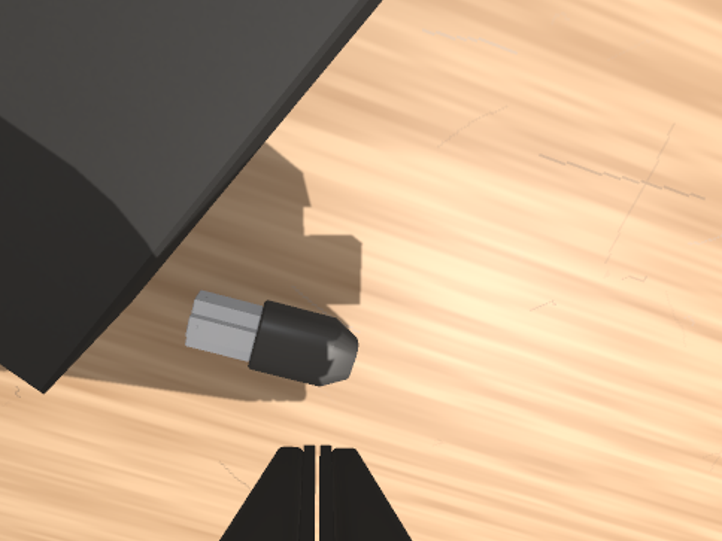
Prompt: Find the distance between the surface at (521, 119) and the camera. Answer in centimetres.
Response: Approximately 11.7 centimetres

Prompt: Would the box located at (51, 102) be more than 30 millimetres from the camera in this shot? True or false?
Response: True

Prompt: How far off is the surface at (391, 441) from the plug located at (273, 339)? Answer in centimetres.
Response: Approximately 4.8 centimetres

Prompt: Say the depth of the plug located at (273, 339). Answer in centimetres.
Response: Approximately 11.1 centimetres

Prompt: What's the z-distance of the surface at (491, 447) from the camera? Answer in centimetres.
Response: Approximately 14.0 centimetres

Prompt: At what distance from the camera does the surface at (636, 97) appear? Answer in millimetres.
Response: Approximately 118 millimetres

